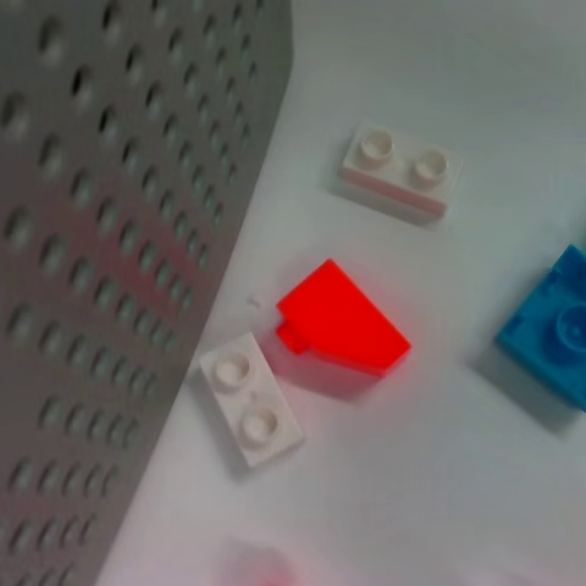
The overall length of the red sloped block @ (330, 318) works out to 0.030 metres.
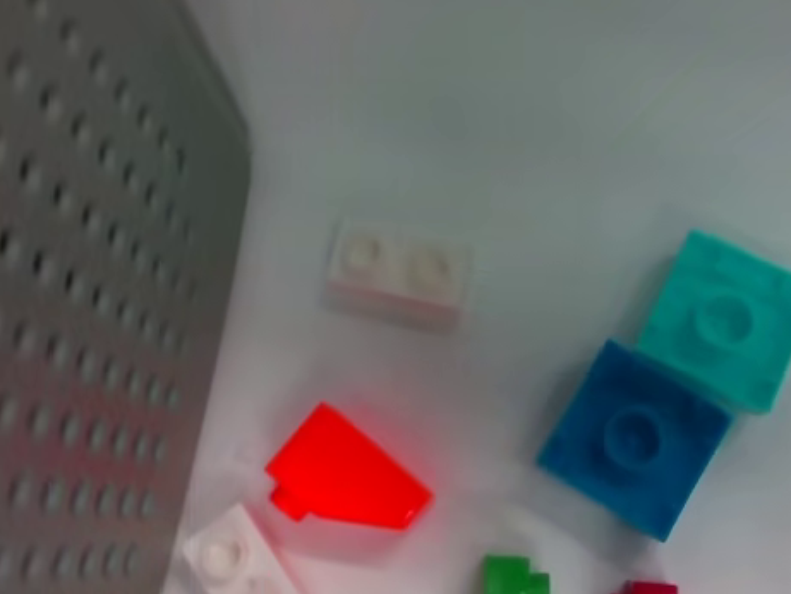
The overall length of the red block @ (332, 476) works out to 0.028 metres.
